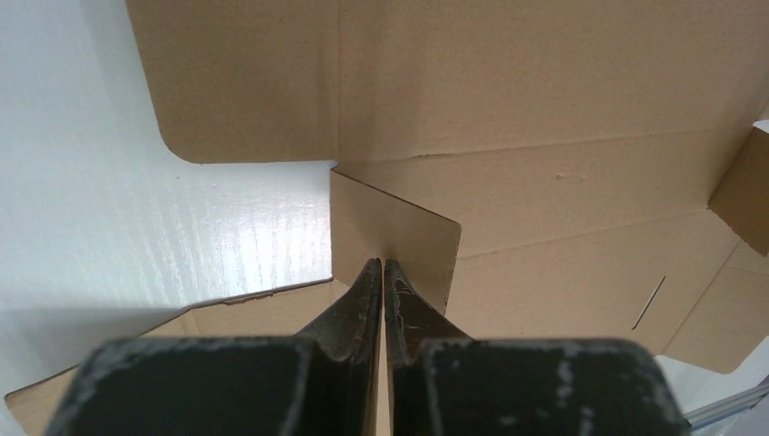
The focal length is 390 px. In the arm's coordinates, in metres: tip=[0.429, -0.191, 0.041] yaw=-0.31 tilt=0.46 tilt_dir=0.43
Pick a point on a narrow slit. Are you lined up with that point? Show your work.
Narrow slit: at (645, 309)
Spot straight below the gripper: (360, 228)
Gap right in the picture ≈ 0.236 m
Gap up in the picture ≈ -0.137 m
Picture right, in the arm's axes = (cos(yaw), sin(yaw)) = (cos(-0.31), sin(-0.31)) = (0.952, -0.305)
Picture up, in the arm's axes = (-sin(yaw), cos(yaw)) = (0.305, 0.952)
Move = gap right × picture right + gap up × picture up = 0.236 × (0.952, -0.305) + (-0.137) × (0.305, 0.952) = (0.183, -0.202) m
Target = tip + move = (0.429, -0.191) + (0.183, -0.202) = (0.612, -0.393) m
Distance to move = √(0.183² + (-0.202)²) = 0.273 m
Lined up (within 0.02 m)? 0.273 ≥ 0.02, so no
